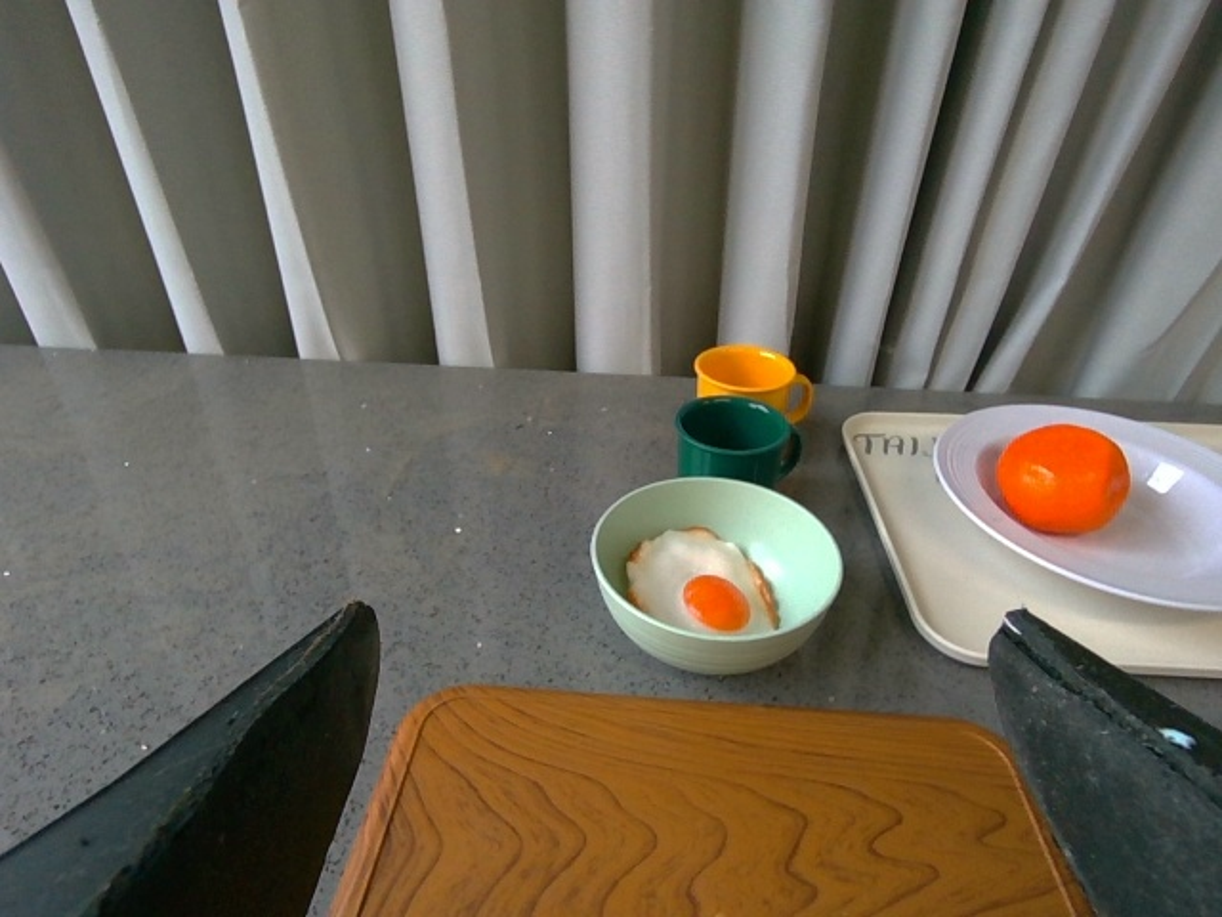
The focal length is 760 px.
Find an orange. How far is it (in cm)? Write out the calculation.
Pixel: (1062, 478)
Opposite edges: (1063, 425), (1063, 535)
Size in pixels = 535 - 425 = 110 px
True size: about 7.2 cm
Distance from the camera = focal length * true size / size in pixels = 760 * 7.2 / 110 = 49.7 cm
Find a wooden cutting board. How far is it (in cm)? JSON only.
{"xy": [705, 810], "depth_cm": 31.8}
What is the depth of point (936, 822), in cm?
31.4
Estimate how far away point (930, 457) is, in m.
0.59
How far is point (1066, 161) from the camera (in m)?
0.57
